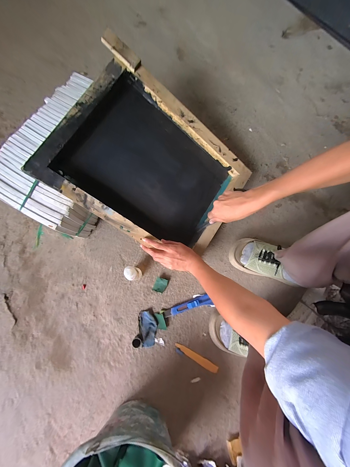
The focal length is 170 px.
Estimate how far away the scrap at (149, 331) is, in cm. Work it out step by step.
Endpoints: (144, 310), (151, 347)
Actual size ≈ 10.6 cm
Size in the image = √((151 - 144)² + (347 - 310)²) = 38 px
Depth = focal length · actual size / size in the image = 170 · 10.6 / 38 = 47.4 cm
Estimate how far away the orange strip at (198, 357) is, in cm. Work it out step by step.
Endpoints: (175, 344), (218, 371)
Actual size ≈ 13.7 cm
Size in the image = √((218 - 175)² + (371 - 344)²) = 51 px
Depth = focal length · actual size / size in the image = 170 · 13.7 / 51 = 45.7 cm
